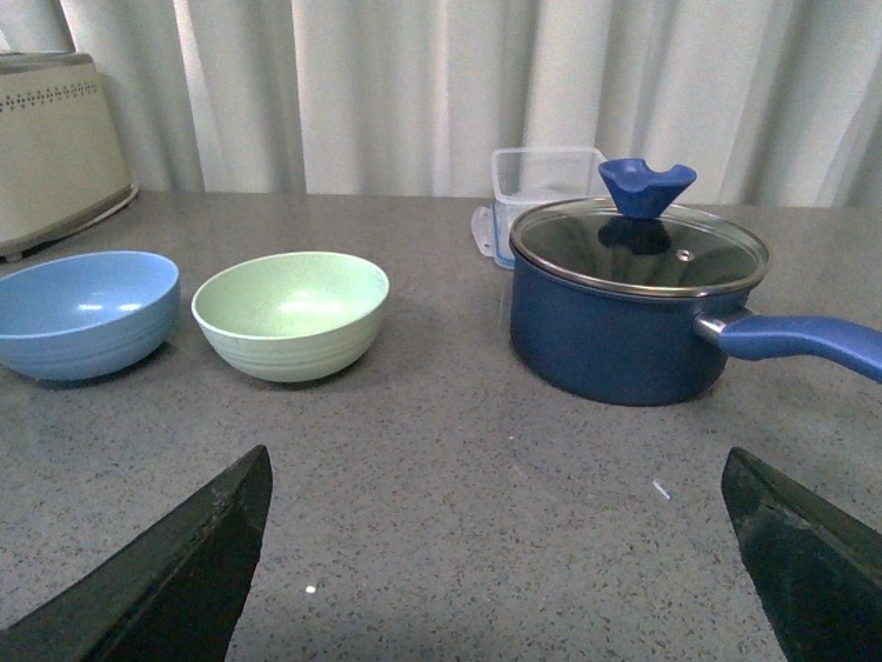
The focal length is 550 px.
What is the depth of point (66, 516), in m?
0.284
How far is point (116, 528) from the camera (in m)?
0.277
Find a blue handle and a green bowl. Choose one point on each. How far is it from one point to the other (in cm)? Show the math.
Blue handle: at (641, 192), depth ≈ 34.3 cm
Green bowl: at (290, 316), depth ≈ 43.8 cm
Gap in the image plane ≈ 25.7 cm
Depth gap = 43.8 − 34.3 = 9.5 cm
Straight-line distance = √(gap in the image plane² + depth gap²) = √(25.7² + 9.5²) = 27.4 cm
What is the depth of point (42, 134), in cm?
59.9
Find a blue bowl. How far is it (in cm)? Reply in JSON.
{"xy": [69, 338], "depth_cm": 33.8}
